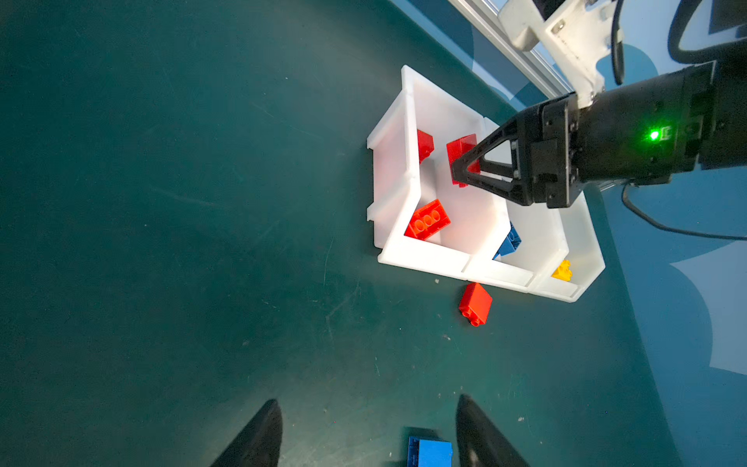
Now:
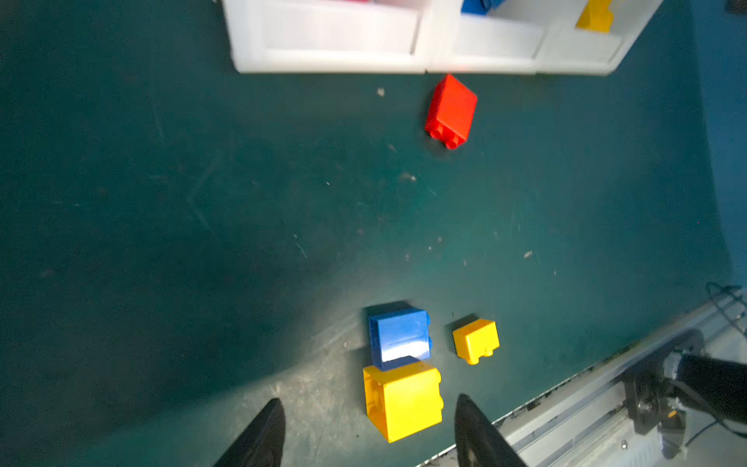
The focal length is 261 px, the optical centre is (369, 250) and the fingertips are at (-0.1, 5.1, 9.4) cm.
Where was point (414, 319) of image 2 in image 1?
[443, 448]
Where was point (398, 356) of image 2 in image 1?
out of view
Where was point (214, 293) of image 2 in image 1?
[323, 384]
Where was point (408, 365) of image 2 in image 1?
out of view
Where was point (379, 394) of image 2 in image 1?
out of view
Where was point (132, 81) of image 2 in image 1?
[320, 249]
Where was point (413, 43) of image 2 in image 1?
[464, 267]
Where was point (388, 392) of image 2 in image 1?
out of view
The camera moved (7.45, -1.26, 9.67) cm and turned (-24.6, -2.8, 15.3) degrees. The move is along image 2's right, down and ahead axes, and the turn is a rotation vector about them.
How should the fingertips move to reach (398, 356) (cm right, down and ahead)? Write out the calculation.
Same point in image 1: out of view, so can't triangulate
Depth by eye ~ 17.0 cm
Right of the camera ~ 1.9 cm
Down from the camera ~ 6.4 cm
From the fingertips = (right, down, depth) - fingertips = (1.9, 6.4, 17.0) - (-0.1, 5.1, 9.4) = (2.0, 1.3, 7.6) cm
Between the fingers? no
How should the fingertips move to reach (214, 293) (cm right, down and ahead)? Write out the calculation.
Same point in image 1: (323, 384)
Lens distortion: small
With the camera's turn undone = (323, 384) rotated by (24.6, 2.8, -15.3) degrees = (359, 267)
Parallax in x = 359 - 214 = 145 px
Pixels from centre = 359 - 369 = -10 px
Depth = (focal length * move right - pixels from centre * move ahead) / parallax = (261 * 7.45 - (-10) * 9.67) / 145 = (1944.45 - (-96.7)) / 145 = 2041.15 / 145 = 14.1 cm
Right of the camera ~ -8.3 cm
Down from the camera ~ 2.1 cm
From the fingertips = (right, down, depth) - fingertips = (-8.3, 2.1, 14.1) - (-0.1, 5.1, 9.4) = (-8.2, -3.0, 4.7) cm
Between the fingers? no
